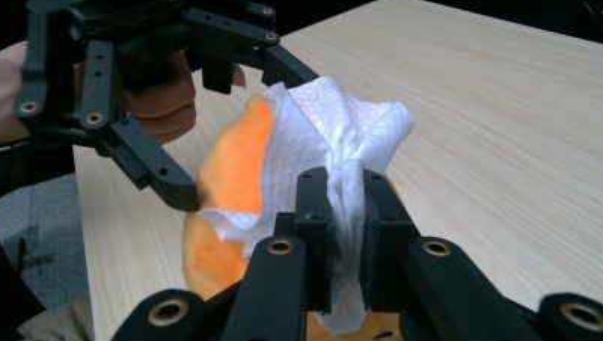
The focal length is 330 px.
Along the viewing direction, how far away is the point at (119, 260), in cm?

Approximately 27.2 cm

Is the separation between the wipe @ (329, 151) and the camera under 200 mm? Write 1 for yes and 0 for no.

1

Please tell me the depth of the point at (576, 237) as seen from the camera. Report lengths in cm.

Approximately 22.3 cm

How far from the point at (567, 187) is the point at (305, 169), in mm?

Approximately 259 mm

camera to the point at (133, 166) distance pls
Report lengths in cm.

Approximately 12.4 cm

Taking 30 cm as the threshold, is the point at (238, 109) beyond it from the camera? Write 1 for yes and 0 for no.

1

